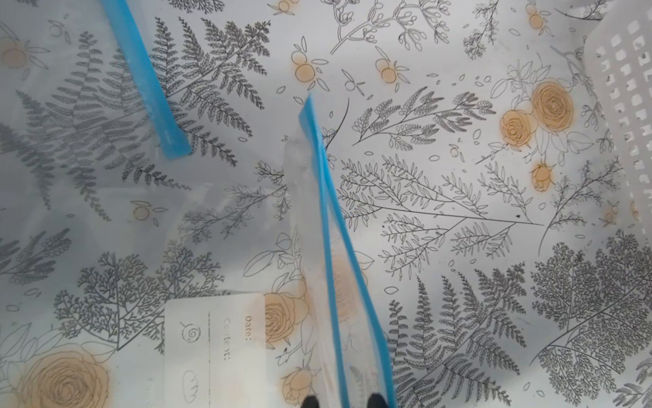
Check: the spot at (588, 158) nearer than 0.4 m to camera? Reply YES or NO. YES.
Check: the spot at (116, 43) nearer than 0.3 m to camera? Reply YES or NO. YES.
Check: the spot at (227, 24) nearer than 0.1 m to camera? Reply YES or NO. NO.
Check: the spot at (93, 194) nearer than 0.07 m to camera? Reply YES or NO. NO.
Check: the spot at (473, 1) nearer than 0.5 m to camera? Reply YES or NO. YES.
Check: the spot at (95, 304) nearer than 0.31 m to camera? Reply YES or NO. YES.
